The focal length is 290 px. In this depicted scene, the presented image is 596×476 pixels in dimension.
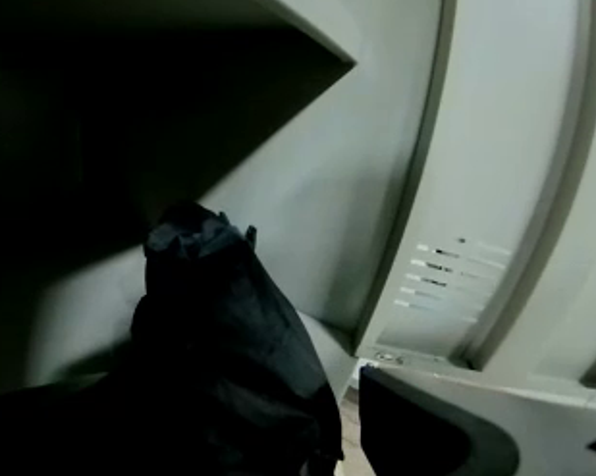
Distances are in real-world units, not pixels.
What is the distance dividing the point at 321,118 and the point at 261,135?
4.9 centimetres

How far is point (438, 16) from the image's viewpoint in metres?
0.138

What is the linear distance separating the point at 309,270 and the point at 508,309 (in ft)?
0.494

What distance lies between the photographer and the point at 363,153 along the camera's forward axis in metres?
0.186

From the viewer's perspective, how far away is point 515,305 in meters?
0.183

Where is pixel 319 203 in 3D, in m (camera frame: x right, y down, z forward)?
(0.016, -0.025, 0.211)

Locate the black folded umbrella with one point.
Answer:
(232,320)

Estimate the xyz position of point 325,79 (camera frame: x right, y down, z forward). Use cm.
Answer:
(2.0, -10.4, 17.9)

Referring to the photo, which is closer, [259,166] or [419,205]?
[419,205]

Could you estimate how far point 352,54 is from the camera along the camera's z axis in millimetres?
153

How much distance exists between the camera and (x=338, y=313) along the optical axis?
23.5 cm

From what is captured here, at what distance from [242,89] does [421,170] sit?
0.470 feet

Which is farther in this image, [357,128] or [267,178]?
[267,178]

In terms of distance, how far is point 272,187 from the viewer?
0.223m

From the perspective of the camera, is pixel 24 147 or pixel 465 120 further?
pixel 24 147

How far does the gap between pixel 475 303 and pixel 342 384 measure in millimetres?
110

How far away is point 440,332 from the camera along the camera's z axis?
21.0cm

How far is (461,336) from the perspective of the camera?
0.682 feet
